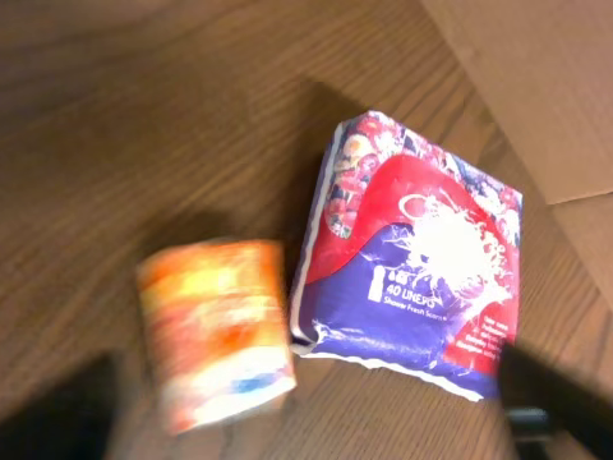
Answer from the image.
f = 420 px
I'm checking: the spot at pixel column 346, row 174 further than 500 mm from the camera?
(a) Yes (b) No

b

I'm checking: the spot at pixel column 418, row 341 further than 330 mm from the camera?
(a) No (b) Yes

a

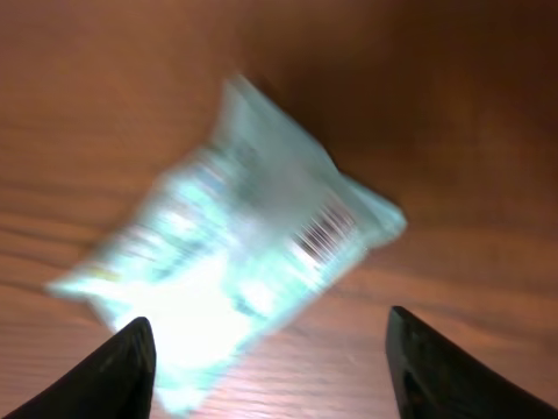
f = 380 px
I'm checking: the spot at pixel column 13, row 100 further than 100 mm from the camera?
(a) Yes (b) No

a

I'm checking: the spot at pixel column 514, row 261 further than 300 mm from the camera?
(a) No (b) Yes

a

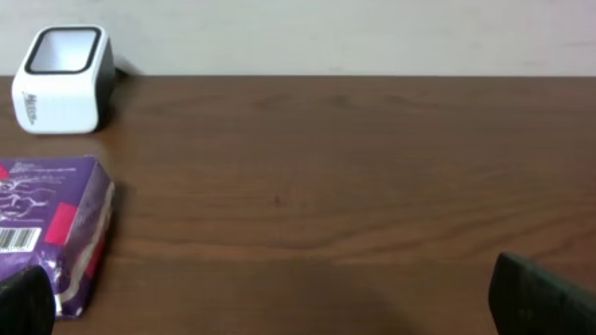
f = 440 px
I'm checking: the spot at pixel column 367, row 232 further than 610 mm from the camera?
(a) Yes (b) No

b

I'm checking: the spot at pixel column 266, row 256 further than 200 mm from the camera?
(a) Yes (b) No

a

